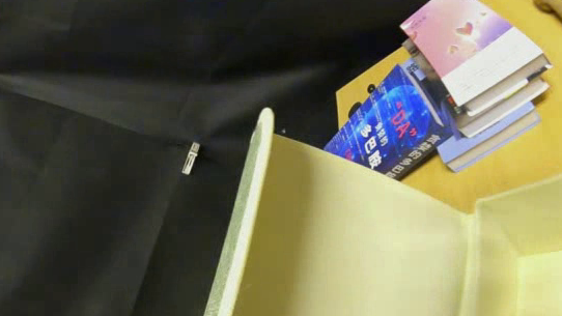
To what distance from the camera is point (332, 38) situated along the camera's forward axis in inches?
29.34

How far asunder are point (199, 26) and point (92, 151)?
0.465m

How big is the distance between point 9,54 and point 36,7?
20.7 centimetres

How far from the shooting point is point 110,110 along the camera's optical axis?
852mm

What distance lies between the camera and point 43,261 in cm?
60.8

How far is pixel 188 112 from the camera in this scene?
0.910 m

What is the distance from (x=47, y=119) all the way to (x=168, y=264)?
577mm

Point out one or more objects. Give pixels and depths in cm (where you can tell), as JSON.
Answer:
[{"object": "storage box", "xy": [561, 309]}, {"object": "dark blue book", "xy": [390, 126], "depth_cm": 53.6}]

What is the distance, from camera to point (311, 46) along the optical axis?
2.528 feet

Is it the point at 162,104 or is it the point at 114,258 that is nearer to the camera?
the point at 114,258

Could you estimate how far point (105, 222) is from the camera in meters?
0.735

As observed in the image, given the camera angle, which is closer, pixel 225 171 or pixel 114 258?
pixel 114 258

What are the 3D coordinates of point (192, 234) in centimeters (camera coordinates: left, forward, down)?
(22.6, 83.1, 22.5)

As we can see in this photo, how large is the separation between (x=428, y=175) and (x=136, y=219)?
26.42 inches

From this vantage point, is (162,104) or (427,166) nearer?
(427,166)

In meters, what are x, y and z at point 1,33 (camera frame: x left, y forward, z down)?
(0.649, 0.608, -0.437)

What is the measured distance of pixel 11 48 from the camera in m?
0.656

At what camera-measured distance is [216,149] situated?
971 millimetres
